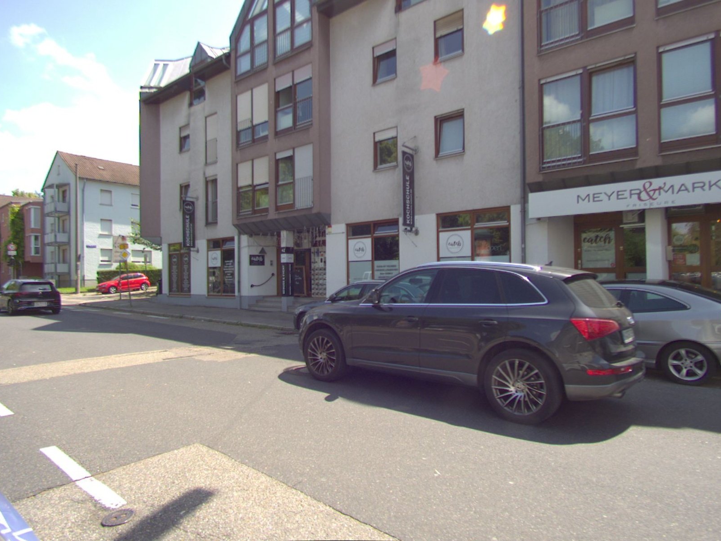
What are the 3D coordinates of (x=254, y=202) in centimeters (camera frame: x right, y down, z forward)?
(-425, -265, 1777)

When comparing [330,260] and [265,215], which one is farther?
[265,215]

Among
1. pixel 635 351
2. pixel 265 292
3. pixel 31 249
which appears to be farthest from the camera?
pixel 31 249

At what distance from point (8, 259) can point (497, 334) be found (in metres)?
56.0

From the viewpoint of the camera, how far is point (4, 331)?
45.4 ft

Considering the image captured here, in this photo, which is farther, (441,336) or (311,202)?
(311,202)

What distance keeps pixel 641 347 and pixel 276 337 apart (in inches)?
394

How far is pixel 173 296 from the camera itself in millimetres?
22523

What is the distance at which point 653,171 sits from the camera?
9.67 m

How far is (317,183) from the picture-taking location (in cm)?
1554

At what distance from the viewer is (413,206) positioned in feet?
44.6

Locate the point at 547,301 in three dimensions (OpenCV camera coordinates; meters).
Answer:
(1.81, 0.29, 4.44)

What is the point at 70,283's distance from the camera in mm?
40768

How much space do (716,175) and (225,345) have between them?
11009 mm

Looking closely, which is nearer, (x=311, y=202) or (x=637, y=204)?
(x=637, y=204)

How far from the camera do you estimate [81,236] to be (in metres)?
40.3

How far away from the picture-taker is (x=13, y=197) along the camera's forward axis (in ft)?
250

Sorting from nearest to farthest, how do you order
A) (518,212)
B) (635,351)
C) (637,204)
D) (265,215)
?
(635,351) → (637,204) → (518,212) → (265,215)

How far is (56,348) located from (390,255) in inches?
601

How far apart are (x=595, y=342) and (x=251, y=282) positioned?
53.1 feet

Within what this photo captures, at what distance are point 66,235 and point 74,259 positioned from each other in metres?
3.56

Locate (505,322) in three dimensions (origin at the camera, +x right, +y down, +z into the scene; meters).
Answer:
(1.51, 0.53, 4.75)

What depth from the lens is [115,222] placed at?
1682 inches
